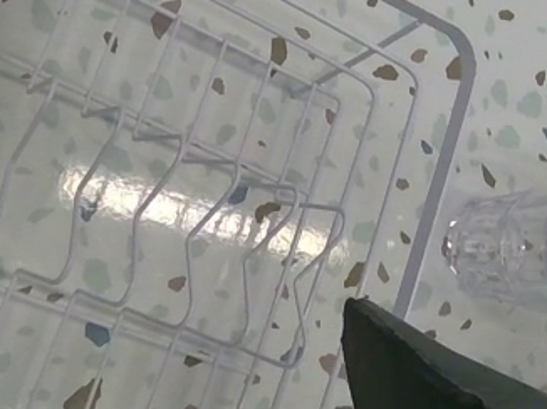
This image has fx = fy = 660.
Was the camera aimed too far left to have the cup centred?

yes

Suppose a sheet of paper hides the photo's left half. Would most of the dish rack at (185, 151) be hidden?

yes

To centre the dish rack at (185, 151) in a zoomed-in view, which direction should the view window pan, right or left?

left

